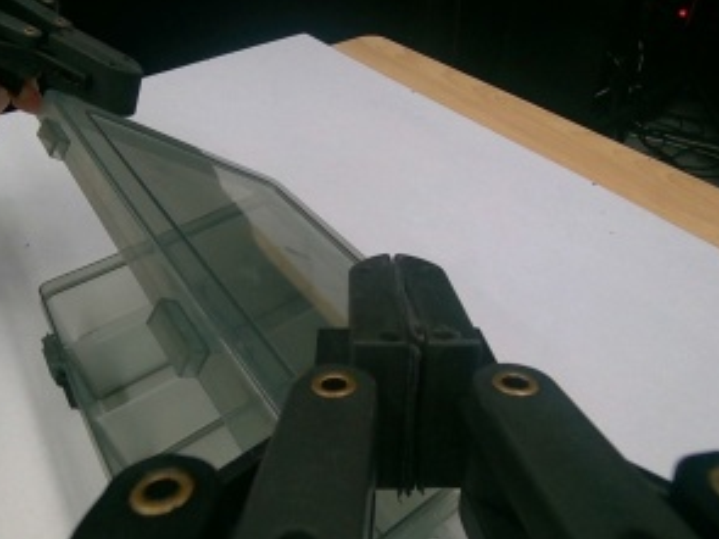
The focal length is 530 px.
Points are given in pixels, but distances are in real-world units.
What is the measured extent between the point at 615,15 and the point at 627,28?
179 mm

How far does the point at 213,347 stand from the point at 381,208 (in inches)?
10.16

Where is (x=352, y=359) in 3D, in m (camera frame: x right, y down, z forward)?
(-0.001, 0.014, 0.080)

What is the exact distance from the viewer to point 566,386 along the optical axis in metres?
0.261

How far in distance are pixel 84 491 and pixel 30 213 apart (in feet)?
0.759

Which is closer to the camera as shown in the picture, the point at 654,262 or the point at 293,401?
the point at 293,401

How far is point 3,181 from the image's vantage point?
0.399 m

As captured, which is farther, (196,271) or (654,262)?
(654,262)

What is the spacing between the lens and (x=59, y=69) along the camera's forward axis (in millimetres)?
225

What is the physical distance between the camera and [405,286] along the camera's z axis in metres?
0.096

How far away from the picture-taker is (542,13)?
4.846ft

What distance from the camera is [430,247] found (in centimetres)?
33.8

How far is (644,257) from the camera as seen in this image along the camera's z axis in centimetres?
32.9

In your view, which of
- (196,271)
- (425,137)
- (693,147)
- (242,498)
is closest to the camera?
(242,498)

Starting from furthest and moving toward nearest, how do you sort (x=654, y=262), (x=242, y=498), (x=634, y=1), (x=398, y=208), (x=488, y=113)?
(x=634, y=1) > (x=488, y=113) > (x=398, y=208) > (x=654, y=262) > (x=242, y=498)

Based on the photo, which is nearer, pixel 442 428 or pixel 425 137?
pixel 442 428

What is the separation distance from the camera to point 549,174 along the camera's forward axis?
1.308 feet

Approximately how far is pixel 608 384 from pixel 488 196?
0.162 metres

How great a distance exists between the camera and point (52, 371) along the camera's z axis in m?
0.235

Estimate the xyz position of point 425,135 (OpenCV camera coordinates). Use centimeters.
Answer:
(5.5, -11.2, 44.6)

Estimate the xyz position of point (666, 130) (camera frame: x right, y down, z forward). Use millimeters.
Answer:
(986, -446, 1715)

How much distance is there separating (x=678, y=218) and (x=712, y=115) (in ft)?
5.244

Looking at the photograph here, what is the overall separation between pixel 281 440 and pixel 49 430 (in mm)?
236
